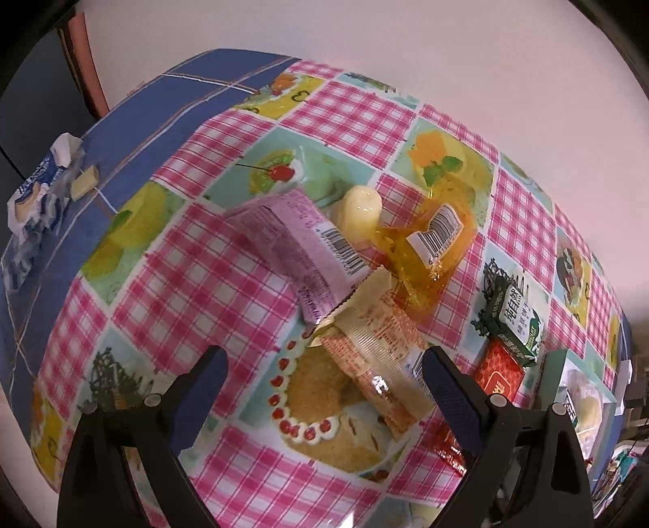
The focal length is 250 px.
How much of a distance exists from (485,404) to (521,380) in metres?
0.163

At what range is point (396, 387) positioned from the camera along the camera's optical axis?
0.124 m

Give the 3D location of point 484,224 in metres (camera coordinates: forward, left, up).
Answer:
(0.211, -0.164, 0.055)

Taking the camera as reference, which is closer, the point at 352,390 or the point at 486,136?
the point at 352,390

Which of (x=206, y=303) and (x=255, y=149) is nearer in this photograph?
(x=206, y=303)

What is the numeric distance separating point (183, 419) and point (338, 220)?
15.4cm

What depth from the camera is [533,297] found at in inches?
7.65

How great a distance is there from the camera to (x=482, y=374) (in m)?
0.156

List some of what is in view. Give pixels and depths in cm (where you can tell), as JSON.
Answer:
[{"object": "purple packet", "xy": [300, 240], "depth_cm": 14.1}, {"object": "pale yellow sweet", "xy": [361, 205], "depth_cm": 16.0}, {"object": "clear orange packet", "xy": [434, 244]}, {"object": "table", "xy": [203, 280], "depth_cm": 16.2}, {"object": "blue cloth", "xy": [134, 122]}, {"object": "small pale block", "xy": [85, 183]}]

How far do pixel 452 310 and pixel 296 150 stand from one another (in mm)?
196

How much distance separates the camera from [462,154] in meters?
0.233

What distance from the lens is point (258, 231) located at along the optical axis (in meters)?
0.150

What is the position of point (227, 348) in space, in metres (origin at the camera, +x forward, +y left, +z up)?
(0.151, 0.062, -0.045)

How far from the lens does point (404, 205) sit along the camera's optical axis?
0.674 feet

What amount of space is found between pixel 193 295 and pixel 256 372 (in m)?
0.069

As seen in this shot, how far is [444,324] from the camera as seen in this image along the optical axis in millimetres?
173

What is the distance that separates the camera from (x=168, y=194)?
0.181 m

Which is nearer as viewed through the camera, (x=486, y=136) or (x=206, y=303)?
(x=206, y=303)
